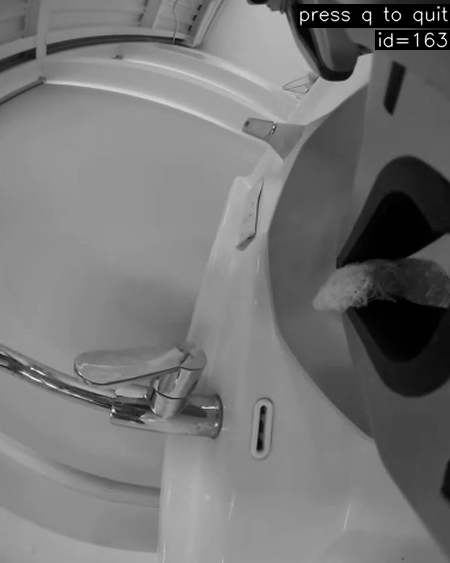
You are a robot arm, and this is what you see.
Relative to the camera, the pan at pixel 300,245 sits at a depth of twenty centimetres.
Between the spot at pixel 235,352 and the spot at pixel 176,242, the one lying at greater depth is the spot at pixel 176,242.
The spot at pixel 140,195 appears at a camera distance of forty-nine centimetres.
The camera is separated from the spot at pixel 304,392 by fourteen centimetres.
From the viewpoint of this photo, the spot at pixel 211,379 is twenty centimetres away.
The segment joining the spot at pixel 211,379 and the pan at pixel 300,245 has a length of nineteen centimetres.
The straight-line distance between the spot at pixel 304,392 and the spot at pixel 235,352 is eight centimetres.
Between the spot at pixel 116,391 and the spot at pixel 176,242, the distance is thirty-eight centimetres.
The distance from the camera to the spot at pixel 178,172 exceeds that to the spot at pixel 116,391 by forty-four centimetres.
